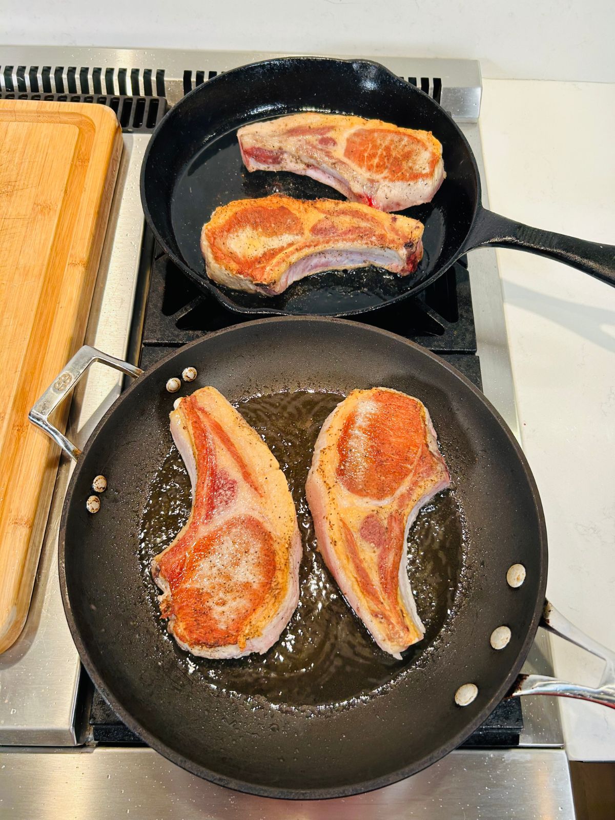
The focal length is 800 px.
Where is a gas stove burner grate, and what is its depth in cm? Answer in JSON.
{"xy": [401, 318], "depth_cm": 58.1}
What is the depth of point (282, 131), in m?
0.622
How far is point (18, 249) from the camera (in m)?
0.570
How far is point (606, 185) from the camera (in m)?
0.666
